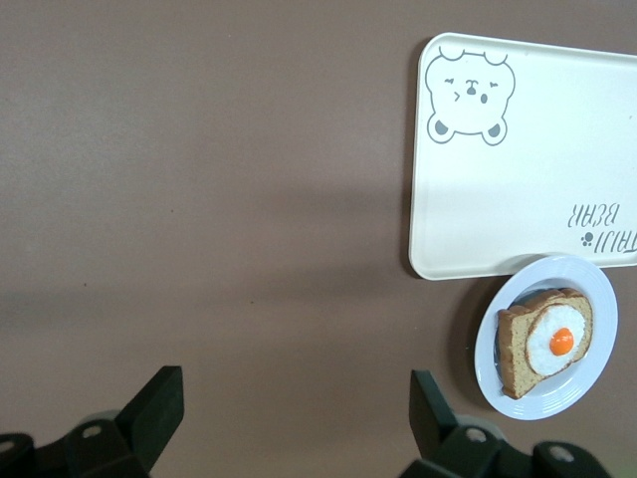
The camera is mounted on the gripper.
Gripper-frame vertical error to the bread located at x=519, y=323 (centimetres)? Down: 5.6 centimetres.
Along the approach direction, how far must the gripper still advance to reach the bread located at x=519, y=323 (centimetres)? 28.1 centimetres.
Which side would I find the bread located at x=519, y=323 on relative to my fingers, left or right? Right.
